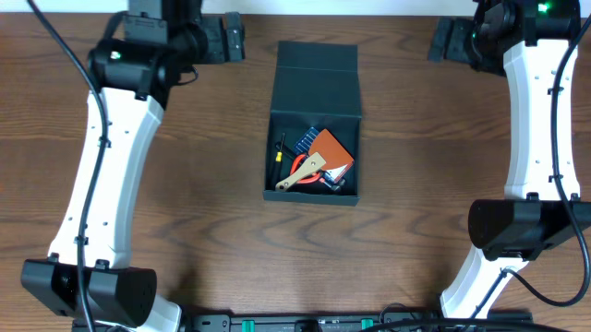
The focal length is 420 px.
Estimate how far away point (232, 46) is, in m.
0.612
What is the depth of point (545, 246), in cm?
51.9
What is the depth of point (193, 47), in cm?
55.4
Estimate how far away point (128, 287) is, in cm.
41.9
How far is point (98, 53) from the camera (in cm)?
44.0
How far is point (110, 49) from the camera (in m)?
0.442
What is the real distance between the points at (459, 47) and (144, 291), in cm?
56.2
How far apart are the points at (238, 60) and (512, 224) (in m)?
0.419
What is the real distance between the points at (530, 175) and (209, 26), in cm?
44.6
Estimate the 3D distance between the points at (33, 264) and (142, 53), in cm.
23.0
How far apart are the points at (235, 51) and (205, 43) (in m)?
0.046
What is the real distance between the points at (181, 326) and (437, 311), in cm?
43.1
